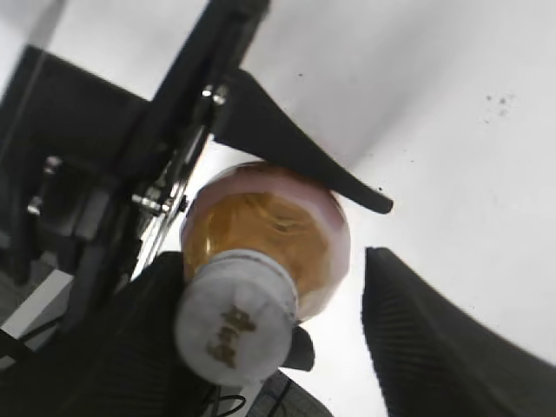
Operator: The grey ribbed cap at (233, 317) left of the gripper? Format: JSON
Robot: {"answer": true}
